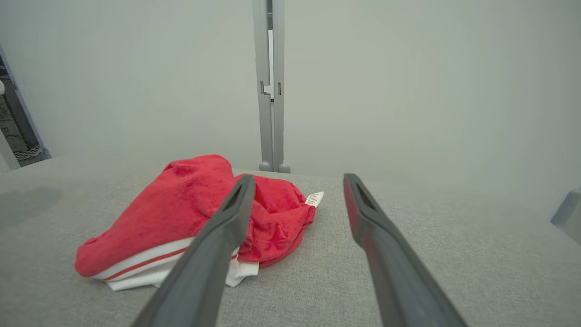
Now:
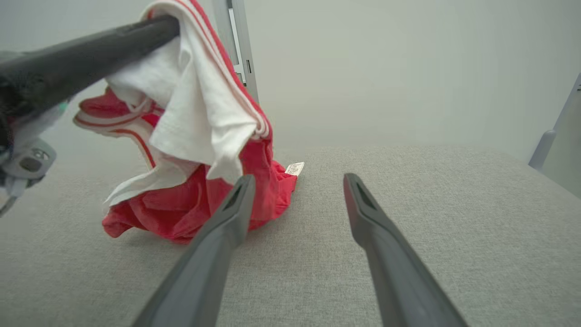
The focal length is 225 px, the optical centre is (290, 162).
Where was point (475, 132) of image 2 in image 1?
[498, 182]
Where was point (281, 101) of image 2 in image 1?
[304, 124]
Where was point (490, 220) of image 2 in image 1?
[522, 290]
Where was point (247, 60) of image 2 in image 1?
[278, 82]
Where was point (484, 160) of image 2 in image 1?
[514, 220]
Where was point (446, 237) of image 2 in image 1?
[477, 305]
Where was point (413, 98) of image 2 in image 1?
[438, 139]
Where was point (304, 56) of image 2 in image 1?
[334, 84]
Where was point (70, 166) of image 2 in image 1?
[92, 161]
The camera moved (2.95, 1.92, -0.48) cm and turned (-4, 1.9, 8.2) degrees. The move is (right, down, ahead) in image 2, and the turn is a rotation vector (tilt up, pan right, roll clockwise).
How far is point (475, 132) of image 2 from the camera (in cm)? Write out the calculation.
In image 1: (498, 182)
Lens distortion: small
With the camera's turn undone = (498, 182) rotated by (4, -1.9, -8.2) degrees = (484, 137)
Parallax in x = 484 - 475 = 9 px, too small to triangulate
Depth by eye ≈ 71.1 cm
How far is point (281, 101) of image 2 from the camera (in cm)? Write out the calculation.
In image 1: (304, 124)
Lens distortion: small
With the camera's turn undone = (304, 124) rotated by (4, -1.9, -8.2) degrees = (290, 107)
Parallax in x = 290 - 281 = 9 px, too small to triangulate
Depth by eye ≈ 70.5 cm
